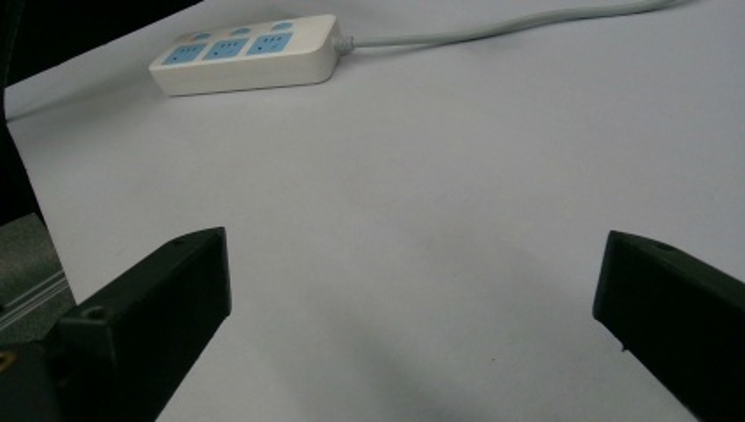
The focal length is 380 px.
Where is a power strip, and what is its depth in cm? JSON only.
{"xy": [267, 55], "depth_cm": 29.9}
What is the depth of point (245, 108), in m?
0.310
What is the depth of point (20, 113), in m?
0.404
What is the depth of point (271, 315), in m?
0.186
